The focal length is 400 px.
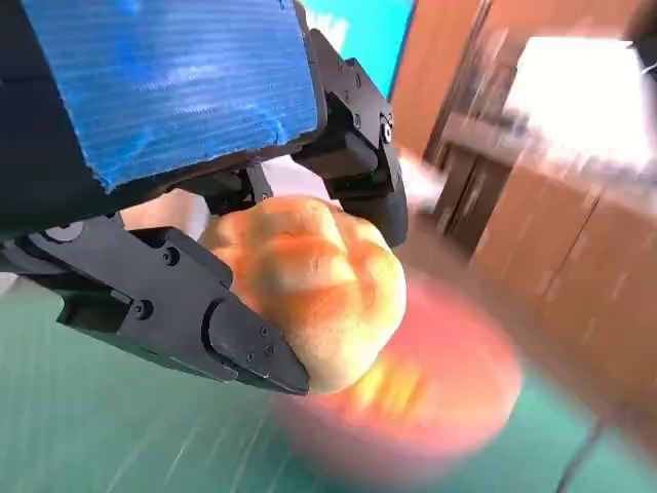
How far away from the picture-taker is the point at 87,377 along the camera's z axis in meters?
0.332

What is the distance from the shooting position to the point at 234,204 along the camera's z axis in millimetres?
144

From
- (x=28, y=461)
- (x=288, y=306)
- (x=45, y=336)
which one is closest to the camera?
(x=288, y=306)

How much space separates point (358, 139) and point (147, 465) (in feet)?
0.907

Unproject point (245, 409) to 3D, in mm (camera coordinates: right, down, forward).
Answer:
(-71, 140, 352)

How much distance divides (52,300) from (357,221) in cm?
40.0

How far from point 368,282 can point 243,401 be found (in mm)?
273

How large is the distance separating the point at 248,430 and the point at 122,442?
94mm

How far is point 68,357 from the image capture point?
0.344m

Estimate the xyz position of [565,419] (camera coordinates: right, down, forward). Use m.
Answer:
(0.291, 0.208, 0.487)

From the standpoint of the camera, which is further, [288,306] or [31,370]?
[31,370]

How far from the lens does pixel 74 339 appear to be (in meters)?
0.367

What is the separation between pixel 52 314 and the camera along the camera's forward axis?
389 mm

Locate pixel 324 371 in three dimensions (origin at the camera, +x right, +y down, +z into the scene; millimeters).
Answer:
(-1, 38, 127)

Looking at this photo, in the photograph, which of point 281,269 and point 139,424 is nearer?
point 281,269

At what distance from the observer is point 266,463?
30.7 centimetres

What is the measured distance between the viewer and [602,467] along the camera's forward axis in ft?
1.386

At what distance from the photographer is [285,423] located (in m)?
0.350

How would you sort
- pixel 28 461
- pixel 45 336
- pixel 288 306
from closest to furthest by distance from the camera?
pixel 288 306
pixel 28 461
pixel 45 336

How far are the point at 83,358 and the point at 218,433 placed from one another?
0.456 ft

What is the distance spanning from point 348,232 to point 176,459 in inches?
9.62

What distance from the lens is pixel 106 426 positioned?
0.295 metres
